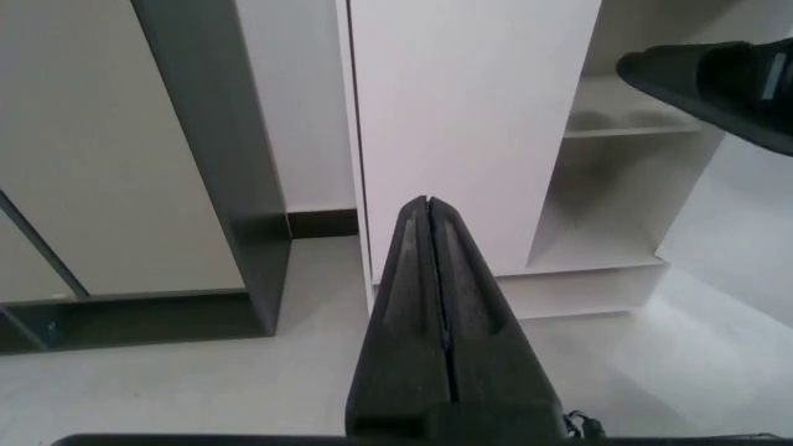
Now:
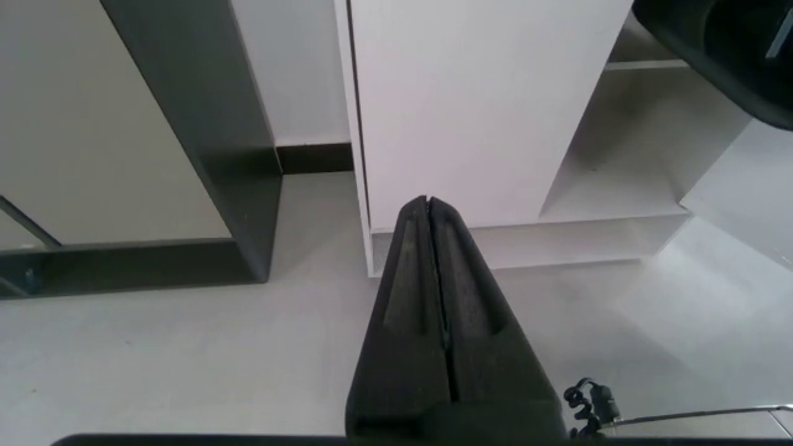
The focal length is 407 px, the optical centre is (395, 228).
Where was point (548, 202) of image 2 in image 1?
[534, 252]
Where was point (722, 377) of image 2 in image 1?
[723, 426]
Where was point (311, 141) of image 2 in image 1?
[319, 208]
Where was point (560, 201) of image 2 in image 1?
[546, 253]
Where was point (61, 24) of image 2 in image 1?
[130, 101]
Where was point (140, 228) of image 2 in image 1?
[163, 278]
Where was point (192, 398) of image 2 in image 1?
out of view
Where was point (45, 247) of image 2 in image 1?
[75, 297]
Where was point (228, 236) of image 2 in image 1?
[241, 286]
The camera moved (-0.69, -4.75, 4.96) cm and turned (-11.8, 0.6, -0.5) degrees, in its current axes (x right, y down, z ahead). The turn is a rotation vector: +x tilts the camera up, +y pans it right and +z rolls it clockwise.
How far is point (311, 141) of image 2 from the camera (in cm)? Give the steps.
In image 1: (319, 208)
Lens distortion: small
Without the rotation = (319, 208) rotated by (11.8, -0.6, 0.5) degrees = (313, 121)
Disparity in y = 121 − 141 = -20 px
Pixels from centre = 121 − 228 = -107 px
Depth = (focal length × move down − pixels from centre × move ahead) ÷ disparity = (407 × (-4.75) − (-107) × 4.96) ÷ (-20) = (-1933.25 − (-530.72)) ÷ (-20) = -1402.53 ÷ (-20) = 70.1 cm
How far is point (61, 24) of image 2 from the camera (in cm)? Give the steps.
In image 1: (130, 101)
Lens distortion: small
Without the rotation = (130, 101) rotated by (11.8, -0.6, 0.5) degrees = (100, -3)
Disparity in x = 100 − 61 = 39 px
Pixels from centre = 100 − 395 = -295 px
Depth = (focal length × move right − pixels from centre × move ahead) ÷ disparity = (407 × (-0.69) − (-295) × 4.96) ÷ 39 = (-280.83 − (-1463.2)) ÷ 39 = 1182.37 ÷ 39 = 30.3 cm
